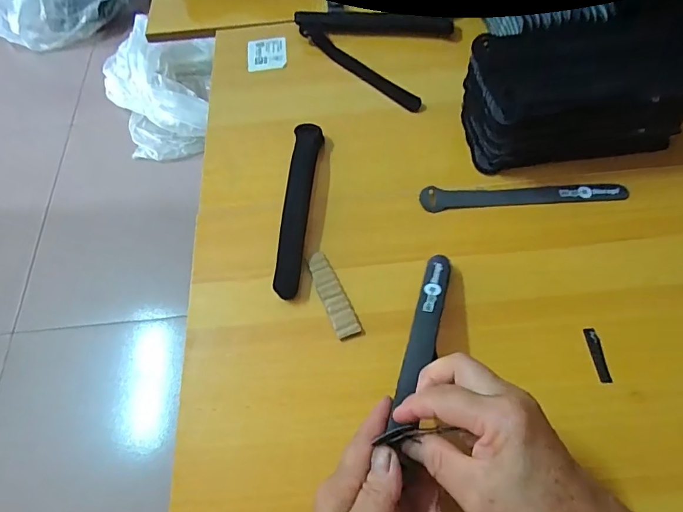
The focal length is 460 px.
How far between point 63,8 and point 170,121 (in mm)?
726

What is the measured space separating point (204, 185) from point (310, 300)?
0.182 metres

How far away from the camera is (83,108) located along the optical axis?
133.5 cm

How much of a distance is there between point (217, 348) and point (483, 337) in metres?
0.232

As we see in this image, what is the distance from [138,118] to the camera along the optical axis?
1.296m

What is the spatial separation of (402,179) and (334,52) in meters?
0.214

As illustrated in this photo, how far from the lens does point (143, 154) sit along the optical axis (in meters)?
1.218

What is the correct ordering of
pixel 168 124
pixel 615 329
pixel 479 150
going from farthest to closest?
1. pixel 168 124
2. pixel 479 150
3. pixel 615 329

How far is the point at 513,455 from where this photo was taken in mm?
235

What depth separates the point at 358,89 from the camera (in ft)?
1.780

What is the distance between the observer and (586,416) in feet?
1.180

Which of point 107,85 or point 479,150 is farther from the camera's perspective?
point 107,85

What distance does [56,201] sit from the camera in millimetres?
1219

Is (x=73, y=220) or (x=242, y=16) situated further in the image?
(x=73, y=220)

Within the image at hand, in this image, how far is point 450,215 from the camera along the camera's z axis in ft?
1.429

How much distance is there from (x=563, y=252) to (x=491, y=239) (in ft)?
0.197

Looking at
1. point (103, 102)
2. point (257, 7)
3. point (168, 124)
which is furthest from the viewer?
point (103, 102)

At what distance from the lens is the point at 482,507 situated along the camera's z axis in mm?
236

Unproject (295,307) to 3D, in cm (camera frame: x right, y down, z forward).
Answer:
(-4.1, 4.7, 40.8)

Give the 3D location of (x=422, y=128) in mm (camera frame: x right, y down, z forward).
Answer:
(90, -140, 501)

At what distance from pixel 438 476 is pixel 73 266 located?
1.308m

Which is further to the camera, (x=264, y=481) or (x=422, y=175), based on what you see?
(x=422, y=175)

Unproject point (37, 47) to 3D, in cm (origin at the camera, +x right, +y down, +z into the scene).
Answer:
(-101.3, -69.7, 151.9)
